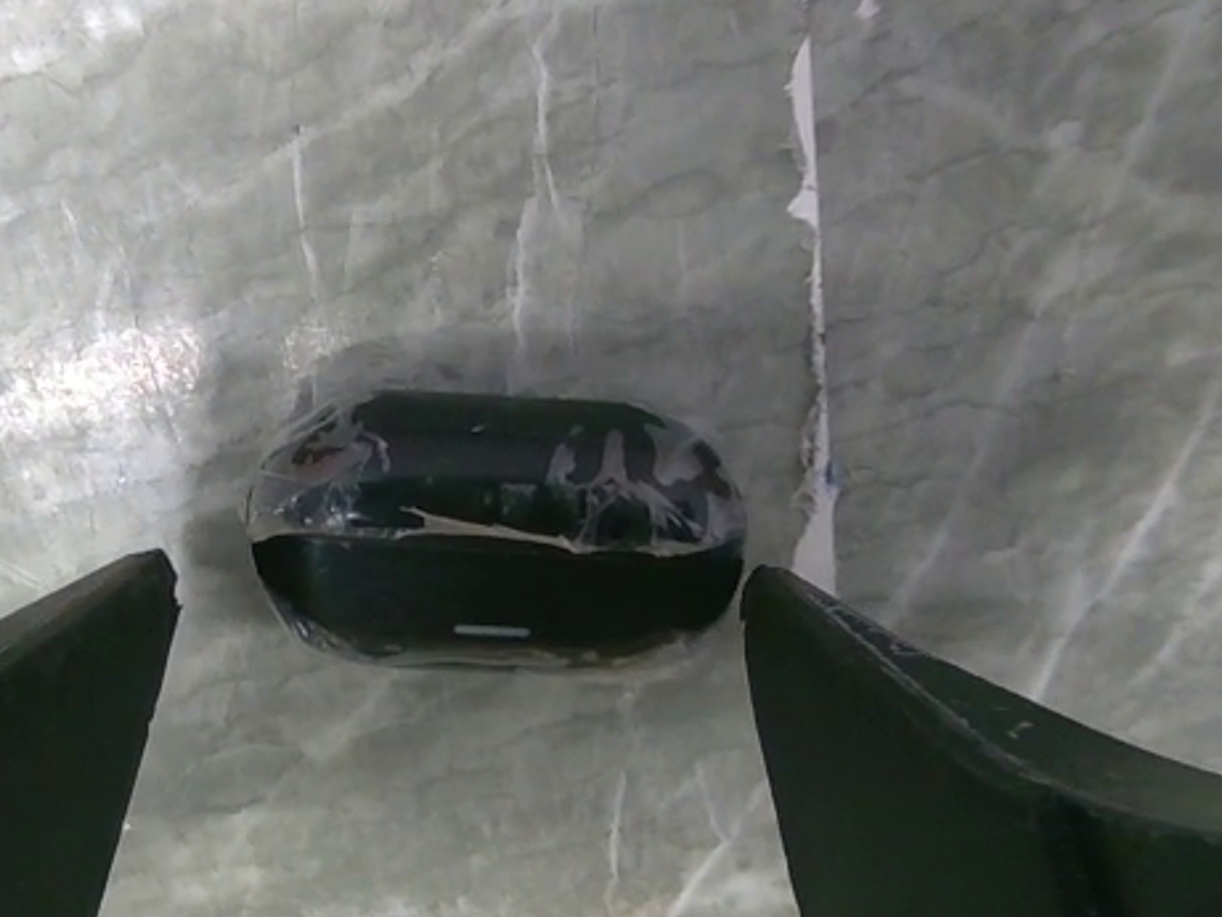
Query: Planning a pinch grasp: is the black charging case narrower than the 1 inch finger gap?
A) Yes
B) No
Result: B
Query: From the image, estimate how long the black charging case really is.
A) 0.7 inches
B) 2.5 inches
C) 1.4 inches
Result: B
Query: Depth estimate for the black charging case, please.
A) 9.6 inches
B) 5.1 inches
Result: B
